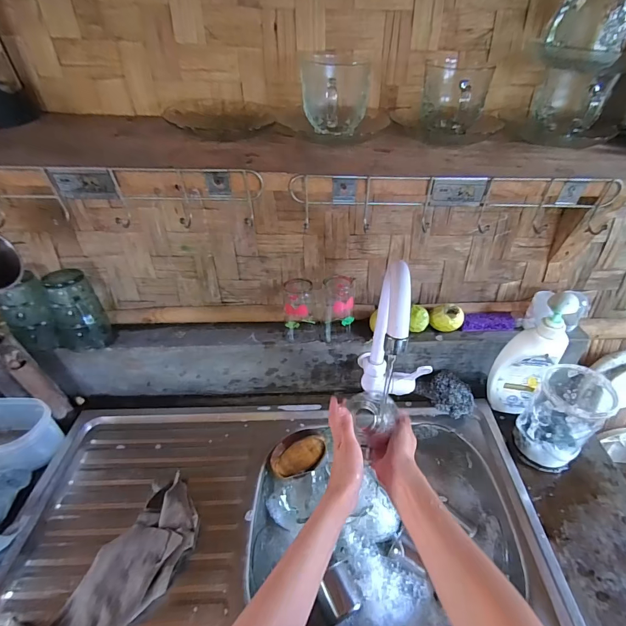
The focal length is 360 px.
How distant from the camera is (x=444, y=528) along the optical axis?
0.351 metres

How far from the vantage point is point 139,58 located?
51.0 cm

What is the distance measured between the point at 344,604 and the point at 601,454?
1.587 feet

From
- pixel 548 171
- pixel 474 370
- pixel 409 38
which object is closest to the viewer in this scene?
pixel 548 171

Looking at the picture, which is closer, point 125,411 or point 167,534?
point 167,534

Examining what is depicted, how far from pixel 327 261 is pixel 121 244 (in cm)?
35.4

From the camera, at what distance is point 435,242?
2.059 ft

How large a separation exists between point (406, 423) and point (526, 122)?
17.67 inches

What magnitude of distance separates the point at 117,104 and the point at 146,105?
39 mm

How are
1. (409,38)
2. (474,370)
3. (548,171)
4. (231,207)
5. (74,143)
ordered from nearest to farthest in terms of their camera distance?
1. (548,171)
2. (74,143)
3. (409,38)
4. (231,207)
5. (474,370)

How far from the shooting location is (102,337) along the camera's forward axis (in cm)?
64.5

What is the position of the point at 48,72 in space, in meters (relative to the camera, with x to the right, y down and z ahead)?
(-0.343, -0.311, 0.519)

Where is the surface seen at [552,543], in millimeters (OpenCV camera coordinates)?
(331, 321, 455)

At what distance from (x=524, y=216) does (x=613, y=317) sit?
1.024 ft

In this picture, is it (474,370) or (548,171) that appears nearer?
(548,171)

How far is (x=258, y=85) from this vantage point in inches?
20.48

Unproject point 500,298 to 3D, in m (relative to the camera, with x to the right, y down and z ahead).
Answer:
(0.359, -0.026, 0.668)

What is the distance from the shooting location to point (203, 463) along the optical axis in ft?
1.942

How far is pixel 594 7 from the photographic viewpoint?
39.6 cm

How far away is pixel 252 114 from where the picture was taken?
0.523m

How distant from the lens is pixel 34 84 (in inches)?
20.71

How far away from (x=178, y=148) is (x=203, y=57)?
16.2cm

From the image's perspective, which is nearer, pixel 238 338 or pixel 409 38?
pixel 409 38
